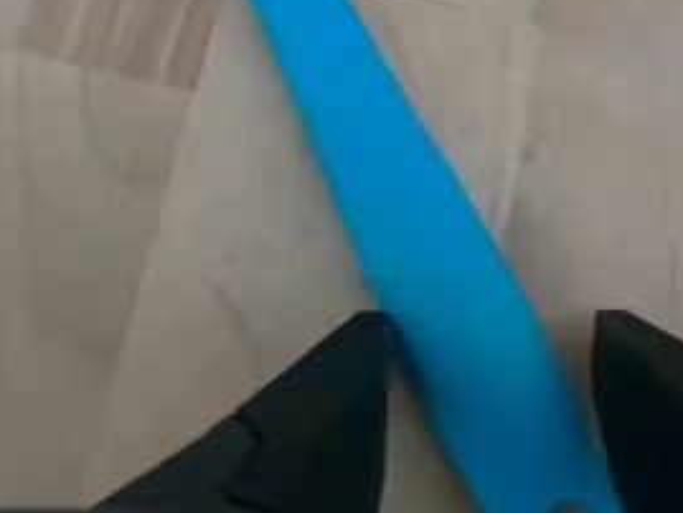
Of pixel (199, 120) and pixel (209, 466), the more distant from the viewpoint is pixel (199, 120).
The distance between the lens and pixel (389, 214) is 10.5 cm.
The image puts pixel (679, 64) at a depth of 11.2 cm.
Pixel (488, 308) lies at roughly 10.0 cm from the camera.
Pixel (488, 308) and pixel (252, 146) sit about 3.9 cm from each other.
